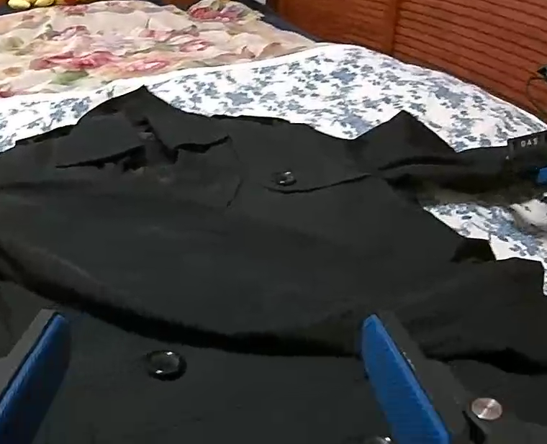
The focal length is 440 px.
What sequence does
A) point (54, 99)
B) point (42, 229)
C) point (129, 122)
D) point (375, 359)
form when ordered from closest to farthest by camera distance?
point (375, 359) → point (42, 229) → point (129, 122) → point (54, 99)

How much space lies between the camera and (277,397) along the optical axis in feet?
0.735

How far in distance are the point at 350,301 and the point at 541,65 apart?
0.782 metres

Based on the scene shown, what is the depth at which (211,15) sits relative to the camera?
1.462 m

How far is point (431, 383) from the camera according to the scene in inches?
3.51

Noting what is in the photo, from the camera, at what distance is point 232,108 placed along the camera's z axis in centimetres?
64.9

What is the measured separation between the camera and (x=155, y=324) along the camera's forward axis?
256mm

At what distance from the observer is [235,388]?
0.746ft

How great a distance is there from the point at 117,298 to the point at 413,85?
2.173 ft

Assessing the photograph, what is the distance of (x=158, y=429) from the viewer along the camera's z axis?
0.197 meters

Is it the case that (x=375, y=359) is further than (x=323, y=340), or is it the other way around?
(x=323, y=340)

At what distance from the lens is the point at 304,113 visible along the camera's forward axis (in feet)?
2.155

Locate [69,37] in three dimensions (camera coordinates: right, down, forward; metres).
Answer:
(-0.566, -0.523, 1.086)

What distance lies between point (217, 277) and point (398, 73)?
652 millimetres

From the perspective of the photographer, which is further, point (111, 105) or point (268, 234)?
point (111, 105)

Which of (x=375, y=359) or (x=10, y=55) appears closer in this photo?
(x=375, y=359)

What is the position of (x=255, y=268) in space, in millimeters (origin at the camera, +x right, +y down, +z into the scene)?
(-11, 30, 293)

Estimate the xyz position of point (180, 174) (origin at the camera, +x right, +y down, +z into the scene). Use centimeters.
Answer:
(-9.1, -4.6, 42.8)

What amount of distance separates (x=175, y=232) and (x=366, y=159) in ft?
0.834

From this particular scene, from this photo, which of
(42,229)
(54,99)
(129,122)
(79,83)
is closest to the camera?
(42,229)

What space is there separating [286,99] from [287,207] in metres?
0.336

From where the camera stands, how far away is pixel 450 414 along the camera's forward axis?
0.079 m

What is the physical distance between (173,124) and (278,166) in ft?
0.458
